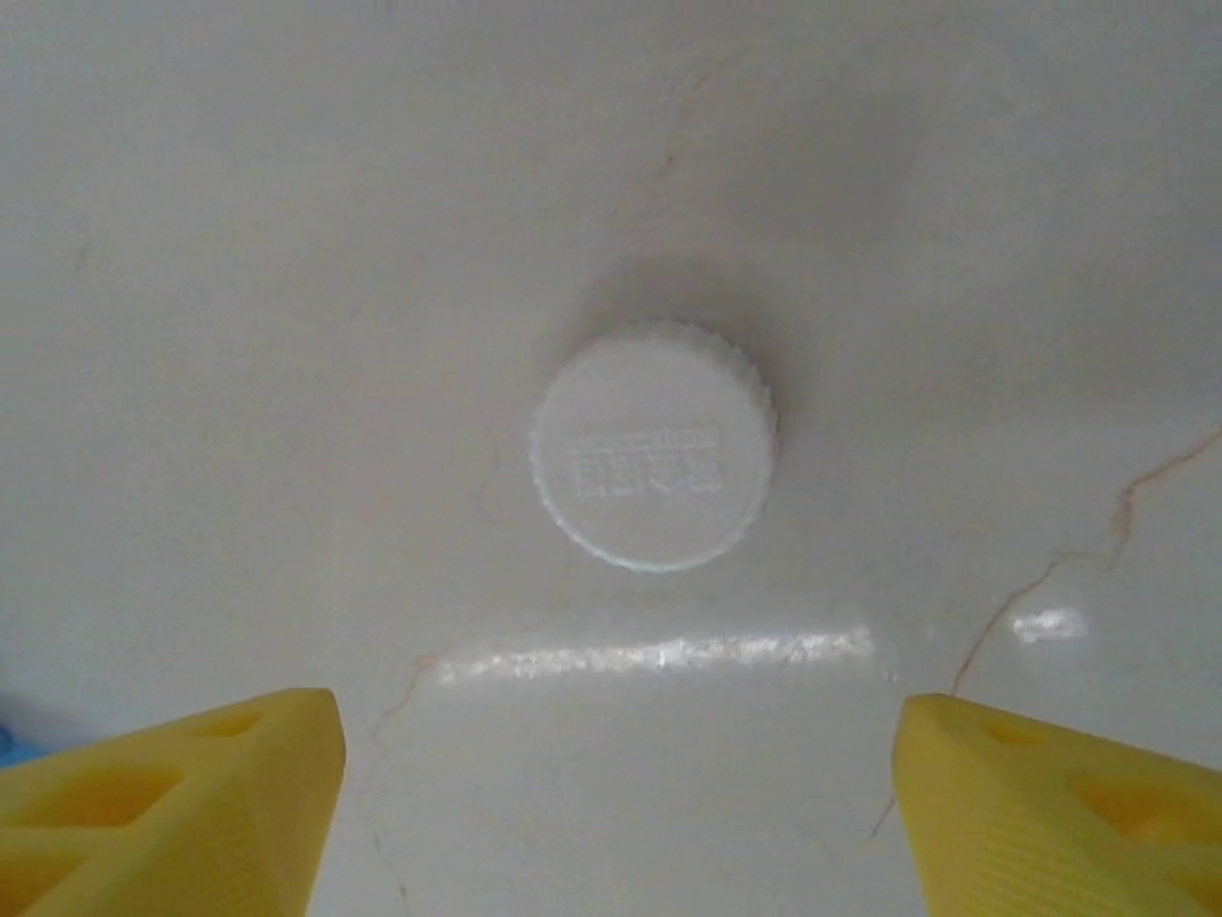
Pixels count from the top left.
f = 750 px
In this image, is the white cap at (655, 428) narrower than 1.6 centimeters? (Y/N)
N
